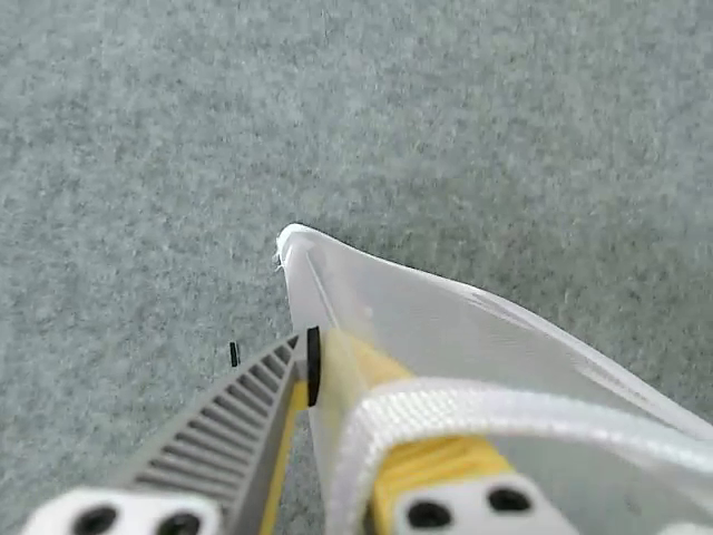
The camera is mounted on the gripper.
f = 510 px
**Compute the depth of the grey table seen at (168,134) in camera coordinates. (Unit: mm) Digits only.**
246

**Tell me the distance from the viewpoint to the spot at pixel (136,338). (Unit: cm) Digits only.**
24.0

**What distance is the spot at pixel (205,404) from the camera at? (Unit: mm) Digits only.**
99

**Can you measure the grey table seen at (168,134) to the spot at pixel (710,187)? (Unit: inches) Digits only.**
12.7

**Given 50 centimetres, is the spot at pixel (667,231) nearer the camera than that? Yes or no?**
Yes

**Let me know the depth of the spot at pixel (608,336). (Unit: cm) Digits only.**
30.0

